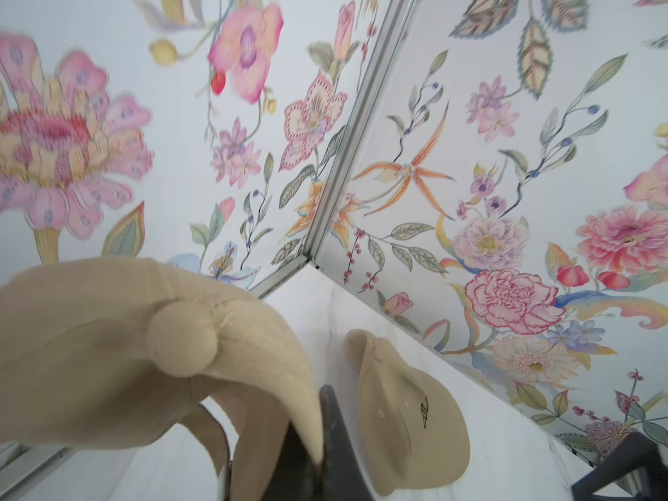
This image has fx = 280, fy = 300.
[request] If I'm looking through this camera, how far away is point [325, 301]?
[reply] 60.5 centimetres.
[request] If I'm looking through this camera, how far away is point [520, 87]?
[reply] 46.5 centimetres.
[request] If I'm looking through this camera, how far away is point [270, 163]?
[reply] 43.4 centimetres.
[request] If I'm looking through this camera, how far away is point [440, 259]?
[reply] 61.8 centimetres.
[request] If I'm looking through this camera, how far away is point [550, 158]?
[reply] 48.0 centimetres.
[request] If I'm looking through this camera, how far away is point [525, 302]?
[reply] 57.2 centimetres.
